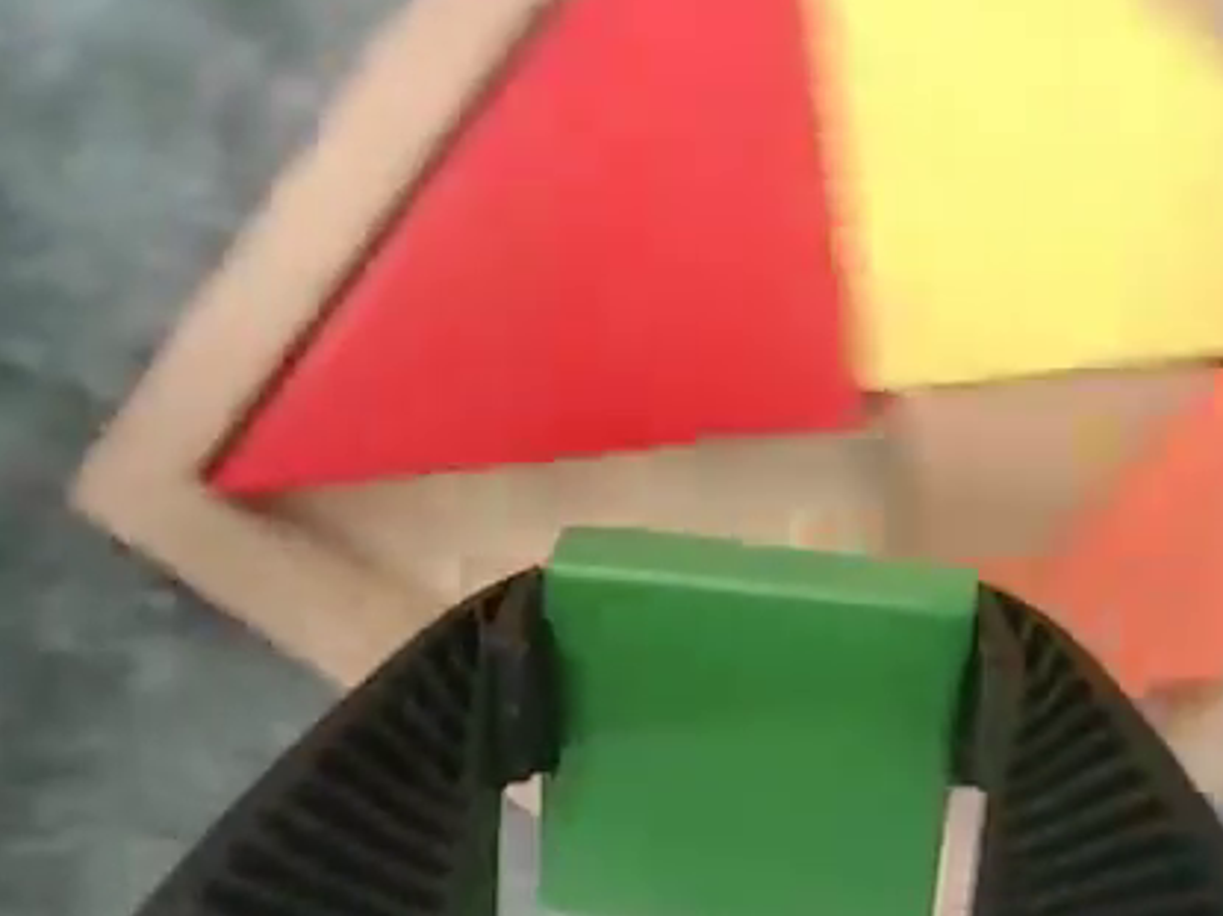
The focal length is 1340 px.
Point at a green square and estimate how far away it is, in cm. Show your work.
Position in the image: (758, 693)
Edges: (568, 717), (946, 762)
Size in the image = sqrt((946 - 568)^2 + (762 - 717)^2) = 381 px
True size: about 3.4 cm
Depth = focal length * true size / size in the image = 1340 * 3.4 / 381 = 12.0 cm
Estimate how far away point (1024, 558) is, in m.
0.151
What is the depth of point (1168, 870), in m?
0.091
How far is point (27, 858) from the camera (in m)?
0.165
